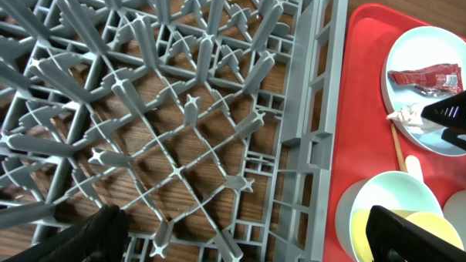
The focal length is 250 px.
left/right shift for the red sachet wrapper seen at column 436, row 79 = 0.260 metres right
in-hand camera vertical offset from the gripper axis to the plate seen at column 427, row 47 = 0.022 metres up
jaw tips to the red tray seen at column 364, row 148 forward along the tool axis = 0.204 metres
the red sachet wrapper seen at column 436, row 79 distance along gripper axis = 0.267 metres
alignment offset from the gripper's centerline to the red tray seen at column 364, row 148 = 0.149 metres right / 0.088 metres down
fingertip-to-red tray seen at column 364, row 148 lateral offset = 0.149 metres right
